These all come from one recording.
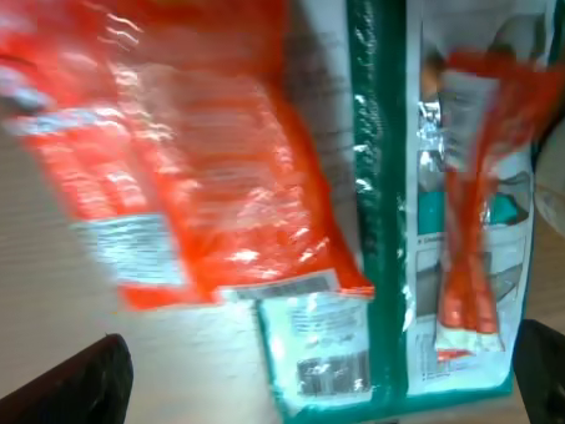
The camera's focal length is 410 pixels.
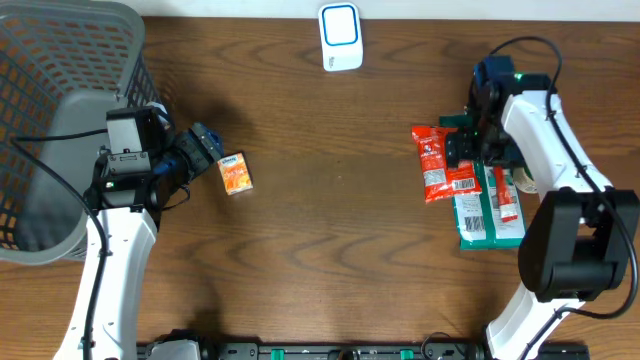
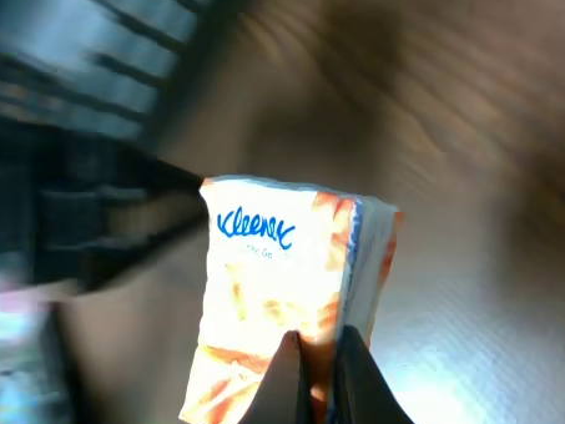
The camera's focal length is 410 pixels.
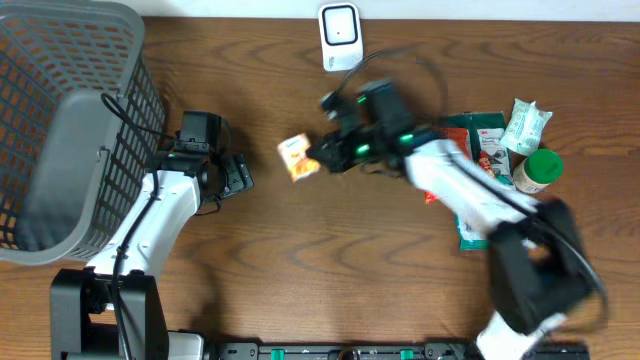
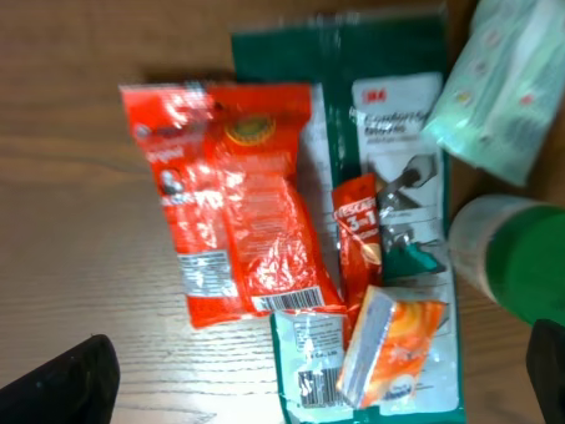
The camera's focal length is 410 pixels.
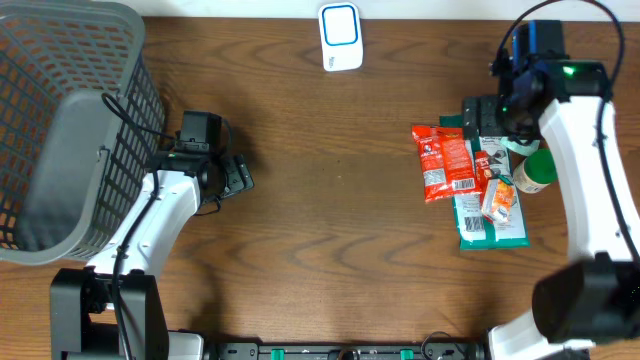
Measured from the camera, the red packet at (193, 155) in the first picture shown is 123 millimetres away.
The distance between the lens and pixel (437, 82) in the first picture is 141 millimetres.
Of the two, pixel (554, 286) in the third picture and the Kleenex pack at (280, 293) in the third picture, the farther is pixel (554, 286) in the third picture.
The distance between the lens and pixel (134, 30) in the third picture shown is 313 millimetres.
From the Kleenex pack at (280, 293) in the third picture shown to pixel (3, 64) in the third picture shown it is 293 millimetres.
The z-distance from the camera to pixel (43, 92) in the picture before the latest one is 276 millimetres.
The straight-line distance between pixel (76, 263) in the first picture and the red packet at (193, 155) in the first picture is 101 millimetres.
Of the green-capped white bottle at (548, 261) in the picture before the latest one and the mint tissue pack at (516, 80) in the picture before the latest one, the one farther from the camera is the mint tissue pack.
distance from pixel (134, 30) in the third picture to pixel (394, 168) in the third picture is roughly 223 millimetres
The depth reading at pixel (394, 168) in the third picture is 239 millimetres.
